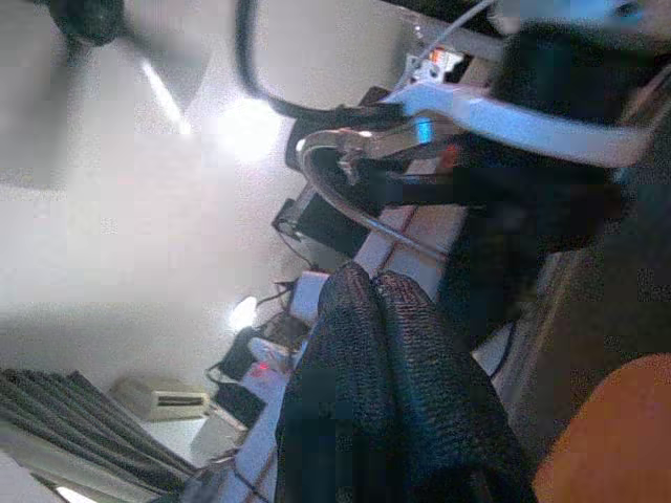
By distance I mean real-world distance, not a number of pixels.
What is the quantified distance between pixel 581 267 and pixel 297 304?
0.357 metres

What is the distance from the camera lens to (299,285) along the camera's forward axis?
586mm

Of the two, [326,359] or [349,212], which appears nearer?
[326,359]

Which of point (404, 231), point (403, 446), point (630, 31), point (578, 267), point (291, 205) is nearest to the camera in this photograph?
point (403, 446)

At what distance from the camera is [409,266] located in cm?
60.5

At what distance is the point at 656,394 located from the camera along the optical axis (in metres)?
0.180

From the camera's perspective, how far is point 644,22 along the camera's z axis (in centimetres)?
13.1

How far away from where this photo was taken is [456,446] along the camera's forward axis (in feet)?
0.177

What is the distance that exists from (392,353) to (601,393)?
203 millimetres

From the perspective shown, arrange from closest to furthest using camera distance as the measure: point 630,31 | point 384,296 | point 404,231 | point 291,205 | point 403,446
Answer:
point 403,446
point 384,296
point 630,31
point 404,231
point 291,205

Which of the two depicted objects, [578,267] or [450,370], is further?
[578,267]

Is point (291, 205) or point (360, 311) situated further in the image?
point (291, 205)

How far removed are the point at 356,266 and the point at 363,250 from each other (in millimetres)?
522

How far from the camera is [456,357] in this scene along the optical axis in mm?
64

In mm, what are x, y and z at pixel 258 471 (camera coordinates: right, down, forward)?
(-104, 275, 531)

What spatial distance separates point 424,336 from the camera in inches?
2.65

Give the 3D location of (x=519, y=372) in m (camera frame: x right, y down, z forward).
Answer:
(0.202, 0.134, 0.474)

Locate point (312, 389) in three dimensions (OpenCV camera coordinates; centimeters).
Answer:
(-0.4, 2.0, 6.3)

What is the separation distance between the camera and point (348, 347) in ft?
0.216

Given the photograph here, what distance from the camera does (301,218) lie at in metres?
0.763

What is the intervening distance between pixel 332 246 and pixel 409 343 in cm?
67.6

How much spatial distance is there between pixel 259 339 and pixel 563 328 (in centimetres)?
39.5

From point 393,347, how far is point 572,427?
22.0 cm
